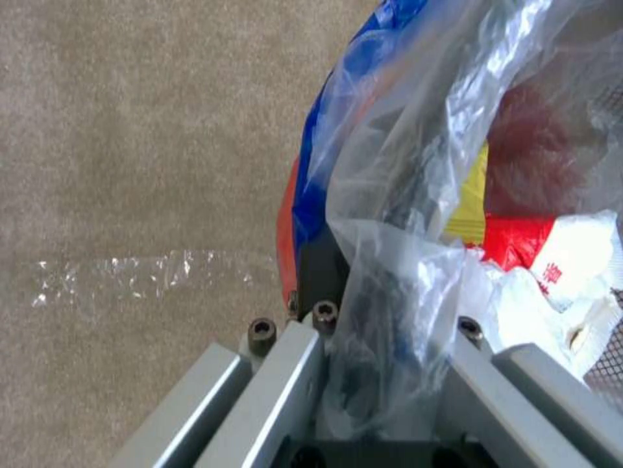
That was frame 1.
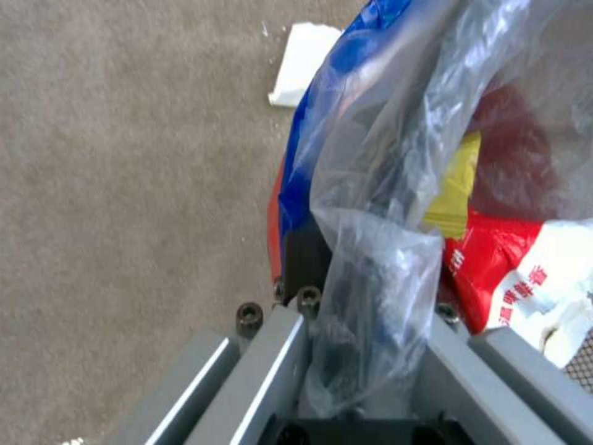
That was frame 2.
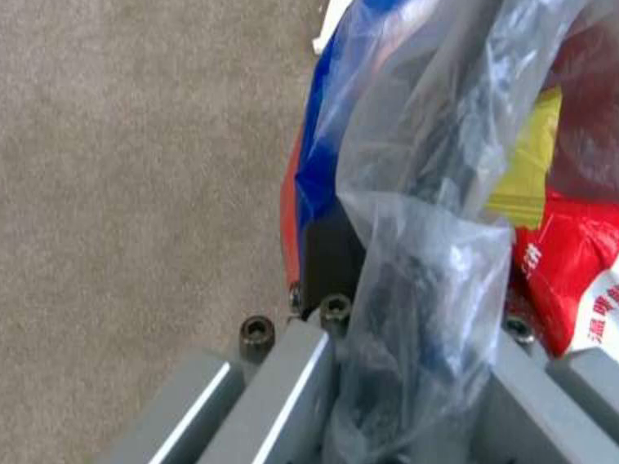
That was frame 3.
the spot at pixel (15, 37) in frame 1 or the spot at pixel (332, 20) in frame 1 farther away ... The spot at pixel (332, 20) in frame 1
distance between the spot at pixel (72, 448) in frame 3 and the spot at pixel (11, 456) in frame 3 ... 0.053 meters
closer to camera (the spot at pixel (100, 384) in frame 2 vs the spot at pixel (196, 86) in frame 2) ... The spot at pixel (100, 384) in frame 2
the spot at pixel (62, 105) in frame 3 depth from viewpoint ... 0.417 meters
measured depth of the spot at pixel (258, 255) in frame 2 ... 0.448 meters
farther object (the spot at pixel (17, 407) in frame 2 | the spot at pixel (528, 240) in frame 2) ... The spot at pixel (17, 407) in frame 2
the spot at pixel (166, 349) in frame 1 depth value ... 0.421 meters
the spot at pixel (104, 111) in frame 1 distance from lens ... 0.427 meters
